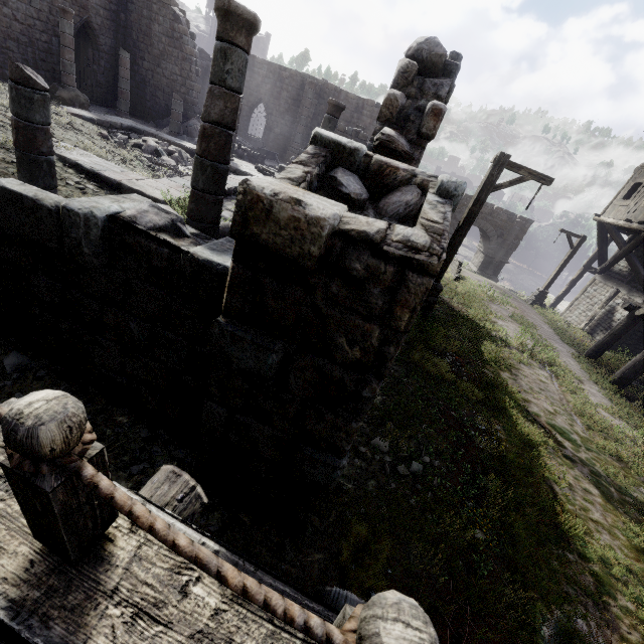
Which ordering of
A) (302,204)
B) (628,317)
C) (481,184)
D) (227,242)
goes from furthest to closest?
(628,317) → (481,184) → (227,242) → (302,204)

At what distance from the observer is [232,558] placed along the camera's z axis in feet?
4.49

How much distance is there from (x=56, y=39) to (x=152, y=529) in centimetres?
2611

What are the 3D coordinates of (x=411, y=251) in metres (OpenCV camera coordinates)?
(0.55, -0.44, 2.00)

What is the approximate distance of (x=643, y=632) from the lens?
11.8ft

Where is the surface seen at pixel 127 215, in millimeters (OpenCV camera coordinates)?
(-1718, -937, 2842)

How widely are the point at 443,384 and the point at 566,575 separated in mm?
3450

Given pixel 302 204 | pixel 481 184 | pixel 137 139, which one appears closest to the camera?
pixel 302 204

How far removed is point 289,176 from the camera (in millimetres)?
2449

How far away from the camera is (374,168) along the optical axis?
287 centimetres

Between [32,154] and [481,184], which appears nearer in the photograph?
[32,154]

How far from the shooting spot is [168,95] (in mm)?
20734

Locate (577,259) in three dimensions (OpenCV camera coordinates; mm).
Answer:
(45699, -11267, 57688)

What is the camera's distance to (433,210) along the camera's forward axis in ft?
7.79

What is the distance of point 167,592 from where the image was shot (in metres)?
1.22

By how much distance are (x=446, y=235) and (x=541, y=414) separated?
6915 mm

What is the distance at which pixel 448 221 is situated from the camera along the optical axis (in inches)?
90.0

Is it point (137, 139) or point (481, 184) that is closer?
point (481, 184)

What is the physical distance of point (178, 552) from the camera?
3.02 feet

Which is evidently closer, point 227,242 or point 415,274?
point 415,274

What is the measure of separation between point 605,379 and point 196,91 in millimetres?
25935

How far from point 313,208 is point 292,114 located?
104ft

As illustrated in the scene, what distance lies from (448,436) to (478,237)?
3059 inches
